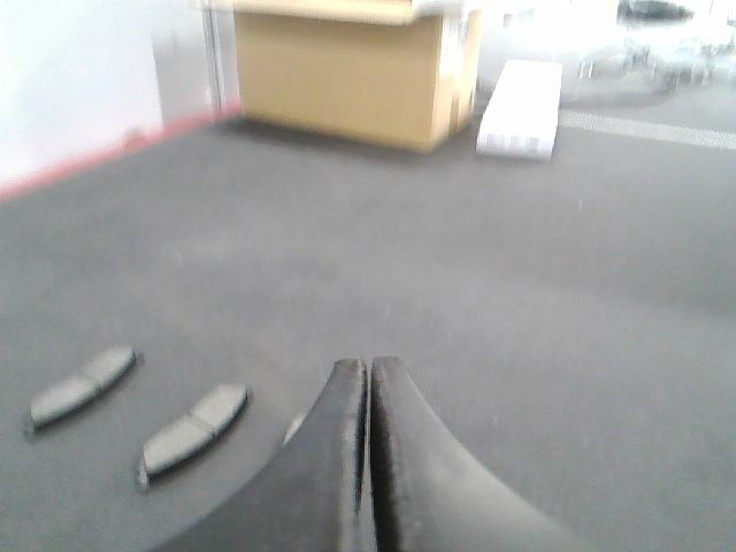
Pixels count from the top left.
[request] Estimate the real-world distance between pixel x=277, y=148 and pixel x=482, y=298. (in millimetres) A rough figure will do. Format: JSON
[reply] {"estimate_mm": 592}
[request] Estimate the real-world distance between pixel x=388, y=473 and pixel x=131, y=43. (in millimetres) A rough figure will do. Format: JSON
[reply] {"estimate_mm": 1205}
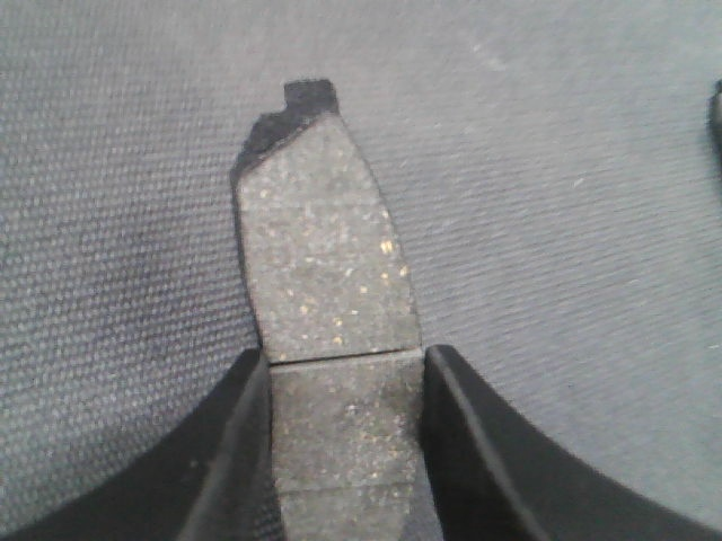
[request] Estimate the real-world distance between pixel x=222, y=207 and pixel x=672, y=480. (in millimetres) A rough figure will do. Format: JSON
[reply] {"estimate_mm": 187}
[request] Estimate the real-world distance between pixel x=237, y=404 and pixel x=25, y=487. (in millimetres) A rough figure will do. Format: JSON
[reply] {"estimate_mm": 67}
